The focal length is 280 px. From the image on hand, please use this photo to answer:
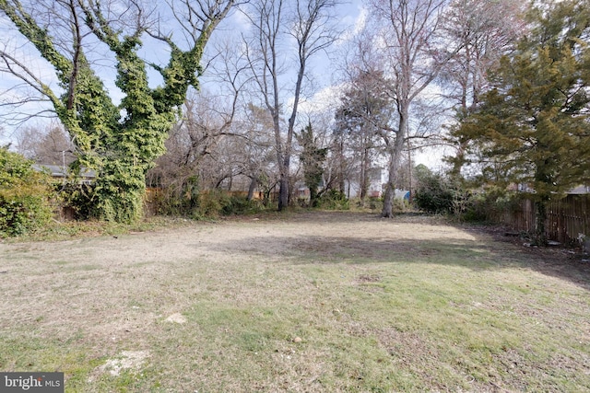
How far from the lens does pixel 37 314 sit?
2988 millimetres

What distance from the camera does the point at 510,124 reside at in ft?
22.2

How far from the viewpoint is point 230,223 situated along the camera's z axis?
1224 centimetres

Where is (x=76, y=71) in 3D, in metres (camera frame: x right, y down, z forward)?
(-6.52, -3.74, 8.41)

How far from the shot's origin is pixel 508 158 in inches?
288

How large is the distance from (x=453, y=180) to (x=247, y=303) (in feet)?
45.2

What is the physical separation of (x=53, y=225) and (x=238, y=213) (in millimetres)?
8308

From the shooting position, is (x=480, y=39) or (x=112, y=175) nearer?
(x=112, y=175)

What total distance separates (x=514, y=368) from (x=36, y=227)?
1051 cm

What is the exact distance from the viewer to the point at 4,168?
7.17 meters

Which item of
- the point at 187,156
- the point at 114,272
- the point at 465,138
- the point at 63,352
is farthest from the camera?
the point at 187,156

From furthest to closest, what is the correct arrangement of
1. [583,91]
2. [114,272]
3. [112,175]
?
[112,175]
[583,91]
[114,272]

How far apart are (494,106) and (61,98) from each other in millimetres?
12531

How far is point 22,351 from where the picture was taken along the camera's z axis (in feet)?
7.47

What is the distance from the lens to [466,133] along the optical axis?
24.1 feet

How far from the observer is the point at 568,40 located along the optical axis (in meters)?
6.64

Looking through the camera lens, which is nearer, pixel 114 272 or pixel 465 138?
pixel 114 272

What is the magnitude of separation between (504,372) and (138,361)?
279cm

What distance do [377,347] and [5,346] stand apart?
310 cm

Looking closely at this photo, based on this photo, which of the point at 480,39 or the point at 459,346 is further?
the point at 480,39

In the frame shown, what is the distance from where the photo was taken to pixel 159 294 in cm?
360

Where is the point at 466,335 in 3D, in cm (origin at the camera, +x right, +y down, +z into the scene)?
(158, 129, 261)

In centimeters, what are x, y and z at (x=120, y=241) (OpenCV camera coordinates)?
(-464, 120, 750)
